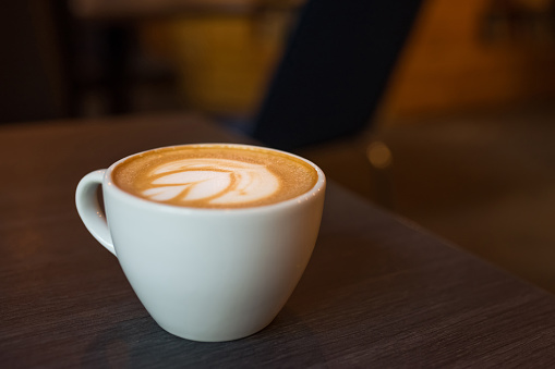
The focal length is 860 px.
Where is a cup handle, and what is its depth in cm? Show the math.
Pixel: (93, 209)
Edge pixels: (85, 175), (108, 250)
Size in pixels = √((108 - 85)² + (250 - 175)²) = 78 px
Actual size ≈ 3.6 cm
Depth = focal length · actual size / size in pixels = 860 · 3.6 / 78 = 39.7 cm
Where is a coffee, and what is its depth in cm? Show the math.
Pixel: (215, 176)
Edge pixels: (112, 174), (317, 176)
Size in pixels = √((317 - 112)² + (176 - 174)²) = 205 px
Actual size ≈ 9.0 cm
Depth = focal length · actual size / size in pixels = 860 · 9.0 / 205 = 37.8 cm
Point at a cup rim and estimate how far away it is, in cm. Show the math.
Pixel: (216, 210)
Edge pixels: (103, 186), (325, 184)
Size in pixels = √((325 - 103)² + (186 - 184)²) = 222 px
Actual size ≈ 9.1 cm
Depth = focal length · actual size / size in pixels = 860 · 9.1 / 222 = 35.3 cm
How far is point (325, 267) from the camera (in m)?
0.438
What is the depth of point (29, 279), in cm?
41.8
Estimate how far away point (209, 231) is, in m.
0.335
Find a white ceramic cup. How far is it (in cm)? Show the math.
Pixel: (206, 256)
Edge pixels: (88, 230), (302, 271)
Size in pixels = √((302 - 88)² + (271 - 230)²) = 218 px
Actual size ≈ 8.8 cm
Depth = focal length · actual size / size in pixels = 860 · 8.8 / 218 = 34.7 cm
